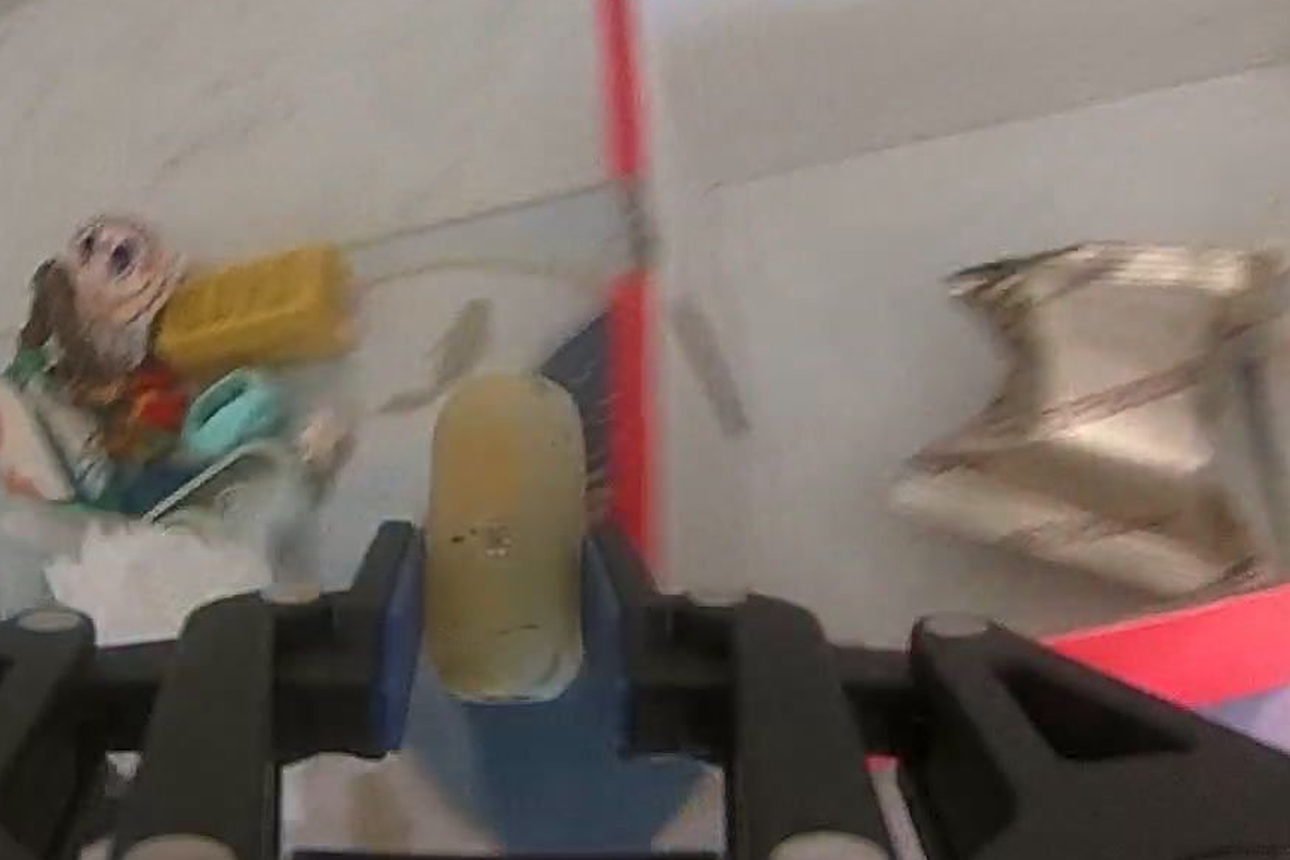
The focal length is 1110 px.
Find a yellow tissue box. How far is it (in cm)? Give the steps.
Pixel: (264, 312)
Endpoints: (246, 261), (258, 366)
Span in pixels = sqrt((258 - 246)**2 + (366 - 261)**2) = 106 px
Real span ~ 4.0 cm
Depth = focal length * real span / span in pixels = 1110 * 4.0 / 106 = 41.9 cm
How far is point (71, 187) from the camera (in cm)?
55.8
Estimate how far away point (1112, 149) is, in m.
0.33
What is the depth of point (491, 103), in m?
0.46
